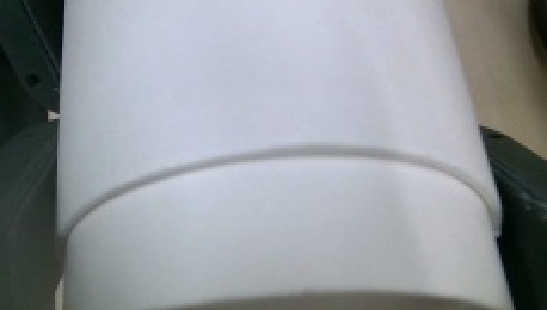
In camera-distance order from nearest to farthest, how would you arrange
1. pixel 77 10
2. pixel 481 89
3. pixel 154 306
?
pixel 154 306 < pixel 77 10 < pixel 481 89

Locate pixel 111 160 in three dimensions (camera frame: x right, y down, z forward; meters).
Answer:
(-0.019, 0.001, 0.058)

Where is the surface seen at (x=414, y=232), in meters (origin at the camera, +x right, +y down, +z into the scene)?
(0.014, 0.008, 0.056)

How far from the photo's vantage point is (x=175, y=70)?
61 mm

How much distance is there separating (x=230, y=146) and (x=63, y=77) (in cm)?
3.3

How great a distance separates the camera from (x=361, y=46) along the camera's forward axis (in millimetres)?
64

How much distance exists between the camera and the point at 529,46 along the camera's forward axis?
202 millimetres

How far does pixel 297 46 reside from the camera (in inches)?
2.43

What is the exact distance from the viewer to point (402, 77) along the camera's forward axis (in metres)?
0.064

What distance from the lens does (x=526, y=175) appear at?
0.076 meters

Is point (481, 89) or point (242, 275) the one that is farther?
point (481, 89)

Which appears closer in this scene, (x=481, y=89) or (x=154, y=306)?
(x=154, y=306)

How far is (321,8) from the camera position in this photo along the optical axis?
0.064 meters

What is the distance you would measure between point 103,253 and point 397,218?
31 mm

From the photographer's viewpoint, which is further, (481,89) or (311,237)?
(481,89)

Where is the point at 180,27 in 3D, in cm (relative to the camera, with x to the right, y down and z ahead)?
(-1.2, -1.6, 6.2)

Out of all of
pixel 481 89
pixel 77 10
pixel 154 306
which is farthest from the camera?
pixel 481 89

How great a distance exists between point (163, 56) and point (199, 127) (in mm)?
11

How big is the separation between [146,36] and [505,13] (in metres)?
0.179

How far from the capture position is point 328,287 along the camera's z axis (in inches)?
2.16

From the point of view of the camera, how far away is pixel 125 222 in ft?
0.179

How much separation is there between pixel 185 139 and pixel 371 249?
0.023m

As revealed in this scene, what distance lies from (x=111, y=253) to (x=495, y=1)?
0.196 meters
